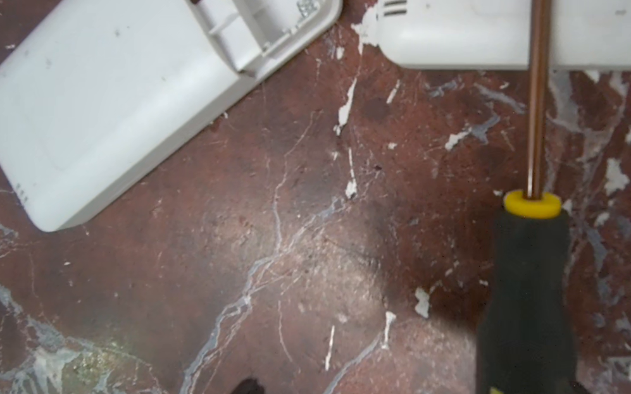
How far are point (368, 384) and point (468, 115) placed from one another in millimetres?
89

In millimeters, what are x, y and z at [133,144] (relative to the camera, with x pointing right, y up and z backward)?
(-55, 16, -149)

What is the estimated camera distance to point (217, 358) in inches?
6.68

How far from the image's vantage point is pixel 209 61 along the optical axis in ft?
0.428

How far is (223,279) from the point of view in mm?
163

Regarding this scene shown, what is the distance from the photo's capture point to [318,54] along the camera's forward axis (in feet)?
0.442

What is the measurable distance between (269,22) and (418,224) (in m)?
0.072

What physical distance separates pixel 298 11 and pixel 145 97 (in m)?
0.054

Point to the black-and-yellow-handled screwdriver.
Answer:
(525,366)

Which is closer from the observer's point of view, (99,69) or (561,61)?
(561,61)

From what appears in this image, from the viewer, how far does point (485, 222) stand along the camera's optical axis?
0.123 meters

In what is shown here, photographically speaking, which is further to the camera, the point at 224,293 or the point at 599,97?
the point at 224,293

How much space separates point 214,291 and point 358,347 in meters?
0.055

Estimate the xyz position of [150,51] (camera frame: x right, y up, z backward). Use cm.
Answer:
(-4.7, 4.1, -13.7)

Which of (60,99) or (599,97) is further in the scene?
(60,99)

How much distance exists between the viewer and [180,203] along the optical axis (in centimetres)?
16.5

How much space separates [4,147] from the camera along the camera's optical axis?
167 millimetres

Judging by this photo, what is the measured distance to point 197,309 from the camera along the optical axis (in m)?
0.170
